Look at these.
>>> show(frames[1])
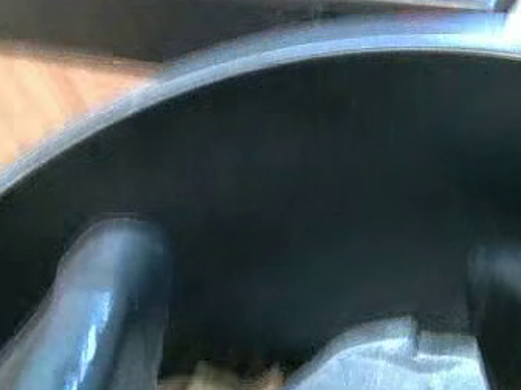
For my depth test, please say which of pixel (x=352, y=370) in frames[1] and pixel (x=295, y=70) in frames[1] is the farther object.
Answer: Pixel (x=352, y=370) in frames[1], it's more distant.
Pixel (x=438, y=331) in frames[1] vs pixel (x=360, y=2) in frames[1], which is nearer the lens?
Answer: Pixel (x=438, y=331) in frames[1] is nearer the lens.
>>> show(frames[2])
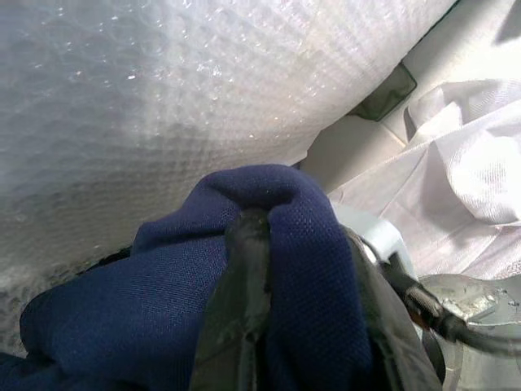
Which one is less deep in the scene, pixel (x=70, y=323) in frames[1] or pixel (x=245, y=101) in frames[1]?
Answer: Pixel (x=70, y=323) in frames[1] is nearer the lens.
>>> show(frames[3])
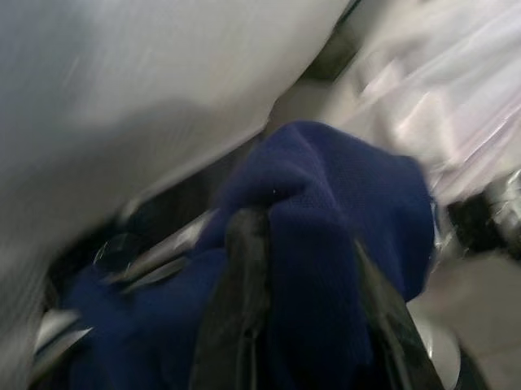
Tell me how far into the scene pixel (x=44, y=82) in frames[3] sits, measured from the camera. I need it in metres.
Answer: Somewhere near 0.133 meters.
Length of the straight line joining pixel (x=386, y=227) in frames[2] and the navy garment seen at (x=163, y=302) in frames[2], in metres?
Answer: They're about 0.093 meters apart.
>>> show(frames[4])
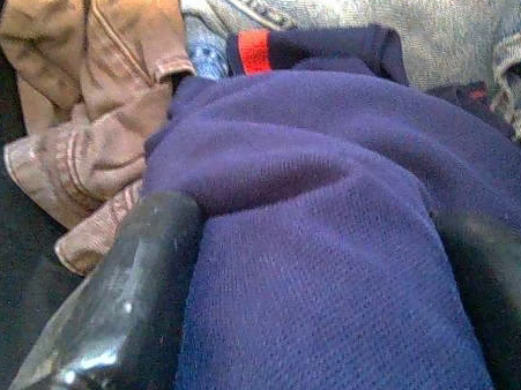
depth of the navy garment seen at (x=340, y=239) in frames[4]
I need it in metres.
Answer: Around 0.082 meters.
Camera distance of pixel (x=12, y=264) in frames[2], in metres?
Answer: The depth is 0.160 meters.
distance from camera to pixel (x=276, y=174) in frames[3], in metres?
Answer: Roughly 0.094 meters.
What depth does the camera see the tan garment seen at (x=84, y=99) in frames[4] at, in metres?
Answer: Roughly 0.209 meters from the viewpoint.
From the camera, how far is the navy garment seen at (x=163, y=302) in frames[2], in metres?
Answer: It's 0.095 meters away.
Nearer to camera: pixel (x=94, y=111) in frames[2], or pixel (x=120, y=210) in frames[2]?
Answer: Pixel (x=94, y=111) in frames[2] sits closer.
